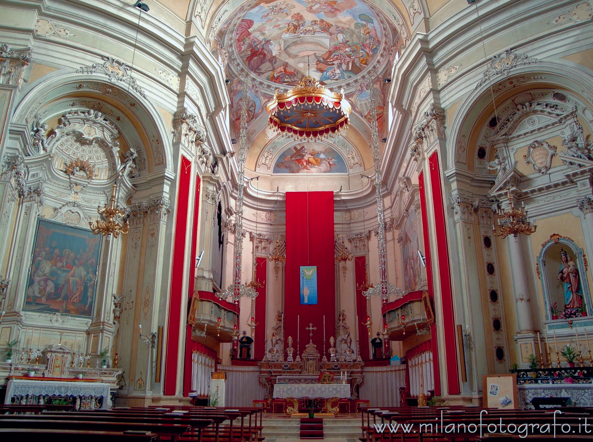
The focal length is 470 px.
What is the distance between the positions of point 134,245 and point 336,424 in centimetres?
677

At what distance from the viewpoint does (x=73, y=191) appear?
475 inches

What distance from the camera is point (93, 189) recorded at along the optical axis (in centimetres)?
1246

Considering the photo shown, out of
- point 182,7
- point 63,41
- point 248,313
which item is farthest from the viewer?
point 248,313

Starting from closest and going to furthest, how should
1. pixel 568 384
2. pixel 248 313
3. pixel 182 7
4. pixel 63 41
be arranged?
pixel 568 384, pixel 63 41, pixel 182 7, pixel 248 313

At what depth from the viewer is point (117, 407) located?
26.2 feet

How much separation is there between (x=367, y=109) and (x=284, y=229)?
263 inches

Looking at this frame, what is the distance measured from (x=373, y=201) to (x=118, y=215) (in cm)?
1252

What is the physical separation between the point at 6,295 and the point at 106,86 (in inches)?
217

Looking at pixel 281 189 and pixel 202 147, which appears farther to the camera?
pixel 281 189

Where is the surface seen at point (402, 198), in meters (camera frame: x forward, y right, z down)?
(17.66, 3.98, -0.86)

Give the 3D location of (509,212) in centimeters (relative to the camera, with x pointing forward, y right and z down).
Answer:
(887, 400, -16)

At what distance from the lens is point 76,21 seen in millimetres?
11516

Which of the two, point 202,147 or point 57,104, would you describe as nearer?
point 57,104

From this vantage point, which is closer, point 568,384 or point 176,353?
point 568,384

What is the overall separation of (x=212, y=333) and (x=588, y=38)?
497 inches

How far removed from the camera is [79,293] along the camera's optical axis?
1159 centimetres

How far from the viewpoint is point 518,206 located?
12.1m

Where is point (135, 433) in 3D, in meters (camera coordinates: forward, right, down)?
(2.73, -0.93, 1.23)

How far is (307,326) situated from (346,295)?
241 centimetres

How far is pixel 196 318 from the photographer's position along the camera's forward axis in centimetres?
1275

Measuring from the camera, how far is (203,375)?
14547mm

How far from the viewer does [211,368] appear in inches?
616
